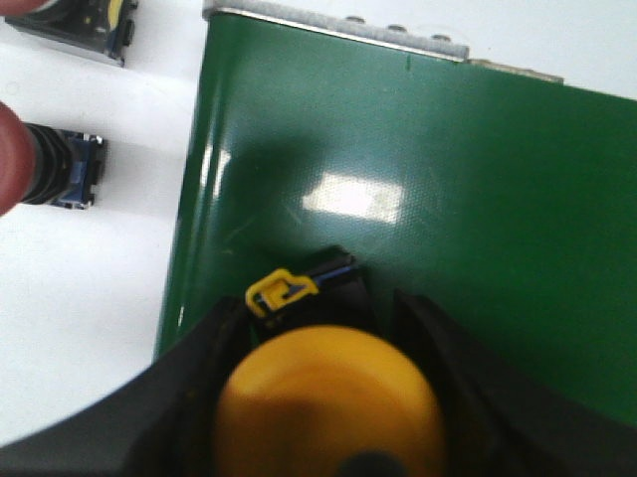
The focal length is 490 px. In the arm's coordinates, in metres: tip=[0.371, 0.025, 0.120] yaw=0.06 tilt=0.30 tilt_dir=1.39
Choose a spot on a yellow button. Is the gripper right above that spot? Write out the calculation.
Yellow button: pixel (328, 397)
Where the gripper would land: (317, 357)
Offset right in the image ≈ -0.002 m
Offset up in the image ≈ 0.005 m, ignoring height (the point only appears below the landing spot because of the viewpoint)
Image right, in the arm's axes = (cos(yaw), sin(yaw)) = (cos(0.06), sin(0.06)) = (0.998, 0.060)
Image up, in the arm's axes = (-sin(yaw), cos(yaw)) = (-0.060, 0.998)
Move = offset right × image right + offset up × image up = -0.002 × (0.998, 0.060) + 0.005 × (-0.060, 0.998) = (-0.002, 0.005) m
Goal = tip + move = (0.371, 0.025) + (-0.002, 0.005) = (0.369, 0.030) m
Length of the move = √((-0.002)² + 0.005²) = 0.005 m
Lined up (within 0.02 m)? 0.005 < 0.02, so yes
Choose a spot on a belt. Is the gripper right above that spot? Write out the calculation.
Belt: pixel (448, 198)
Where the gripper would land: (317, 357)
Offset right in the image ≈ 0.043 m
Offset up in the image ≈ 0.038 m
Image right, in the arm's axes = (cos(yaw), sin(yaw)) = (cos(0.06), sin(0.06)) = (0.998, 0.060)
Image up, in the arm's axes = (-sin(yaw), cos(yaw)) = (-0.060, 0.998)
Move = offset right × image right + offset up × image up = 0.043 × (0.998, 0.060) + 0.038 × (-0.060, 0.998) = (0.041, 0.041) m
Goal = tip + move = (0.371, 0.025) + (0.041, 0.041) = (0.412, 0.066) m
Length of the move = √(0.041² + 0.041²) = 0.058 m
Lined up (within 0.02 m)? 0.058 ≥ 0.02, so no
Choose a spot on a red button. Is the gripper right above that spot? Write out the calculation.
Red button: pixel (45, 168)
Where the gripper would land: (317, 357)
Offset right in the image ≈ -0.086 m
Offset up in the image ≈ 0.042 m
Image right, in the arm's axes = (cos(yaw), sin(yaw)) = (cos(0.06), sin(0.06)) = (0.998, 0.060)
Image up, in the arm's axes = (-sin(yaw), cos(yaw)) = (-0.060, 0.998)
Move = offset right × image right + offset up × image up = -0.086 × (0.998, 0.060) + 0.042 × (-0.060, 0.998) = (-0.088, 0.037) m
Goal = tip + move = (0.371, 0.025) + (-0.088, 0.037) = (0.283, 0.062) m
Length of the move = √((-0.088)² + 0.037²) = 0.095 m
Lined up (within 0.02 m)? 0.095 ≥ 0.02, so no
